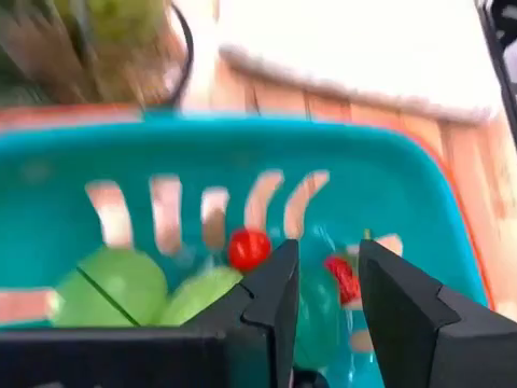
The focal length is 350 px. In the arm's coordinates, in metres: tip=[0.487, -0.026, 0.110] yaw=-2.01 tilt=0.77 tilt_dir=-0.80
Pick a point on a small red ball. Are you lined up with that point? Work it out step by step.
Small red ball: pixel (249, 244)
Going straight down, the gripper lands at: (255, 293)
Error right in the image ≈ -0.011 m
Error up in the image ≈ 0.024 m
Image right, in the arm's axes = (cos(yaw), sin(yaw)) = (cos(-2.01), sin(-2.01)) = (-0.425, -0.905)
Image up, in the arm's axes = (-sin(yaw), cos(yaw)) = (0.905, -0.425)
Move = error right · image right + error up · image up = -0.011 · (-0.425, -0.905) + 0.024 · (0.905, -0.425) = (0.026, 0.000) m
Target = tip + move = (0.487, -0.026) + (0.026, 0.000) = (0.513, -0.026) m
Distance to move = √(0.026² + 0.000²) = 0.026 m
Lined up (within 0.02 m)? 0.026 ≥ 0.02, so no
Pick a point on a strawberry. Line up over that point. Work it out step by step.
Strawberry: pixel (337, 265)
Going straight down, the gripper lands at: (255, 293)
Error right in the image ≈ 0.041 m
Error up in the image ≈ 0.014 m
Image right, in the arm's axes = (cos(yaw), sin(yaw)) = (cos(-2.01), sin(-2.01)) = (-0.425, -0.905)
Image up, in the arm's axes = (-sin(yaw), cos(yaw)) = (0.905, -0.425)
Move = error right · image right + error up · image up = 0.041 · (-0.425, -0.905) + 0.014 · (0.905, -0.425) = (-0.005, -0.043) m
Target = tip + move = (0.487, -0.026) + (-0.005, -0.043) = (0.482, -0.069) m
Distance to move = √((-0.005)² + (-0.043)²) = 0.043 m
Already lined up (within 0.02 m)? 0.043 ≥ 0.02, so no
